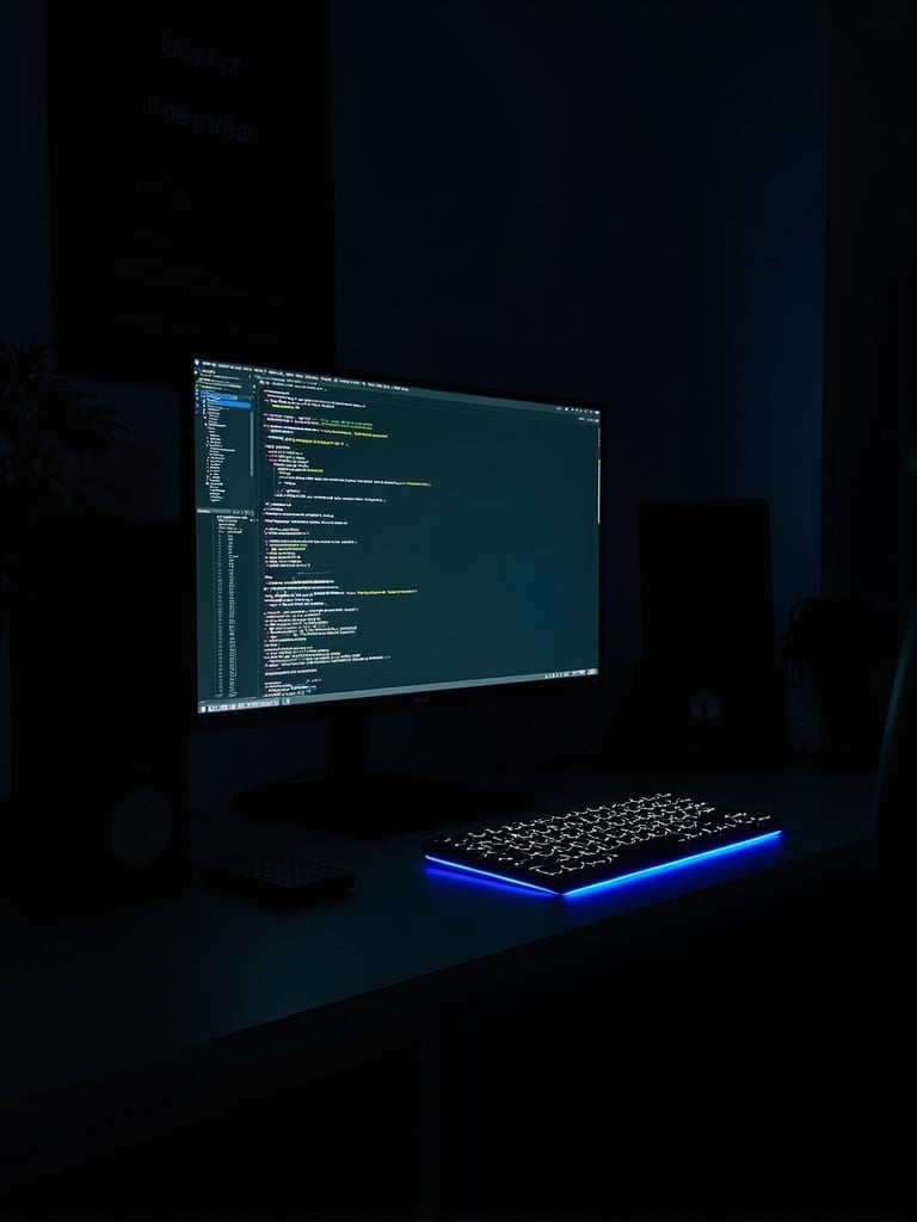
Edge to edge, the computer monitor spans 0.47 metres.
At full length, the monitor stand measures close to 0.28 metres.
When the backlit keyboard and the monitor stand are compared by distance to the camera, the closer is the backlit keyboard.
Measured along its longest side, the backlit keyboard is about 0.29 metres.
